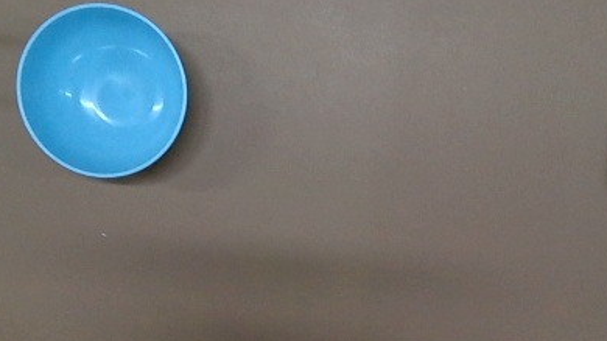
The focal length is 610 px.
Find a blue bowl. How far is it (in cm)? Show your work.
Position in the image: (103, 83)
Edge pixels: (101, 3), (101, 176)
Size in pixels = 176 − 3 = 173 px
Physical size ≈ 13.5 cm
Depth = focal length × physical size ÷ size in pixels = 610 × 13.5 ÷ 173 = 47.6 cm
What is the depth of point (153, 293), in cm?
55.0
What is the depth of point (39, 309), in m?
0.553
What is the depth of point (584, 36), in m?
0.517
